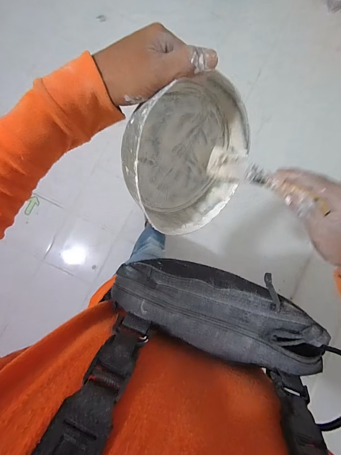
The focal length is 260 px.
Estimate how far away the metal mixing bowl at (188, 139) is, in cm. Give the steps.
Endpoints: (186, 77), (185, 234)
Physical span ≈ 19.6 cm
Apparent span = √((186 - 185)² + (234 - 77)²) = 157 px
Distance from the camera = focal length × physical span / apparent span = 260 × 19.6 / 157 = 32.5 cm
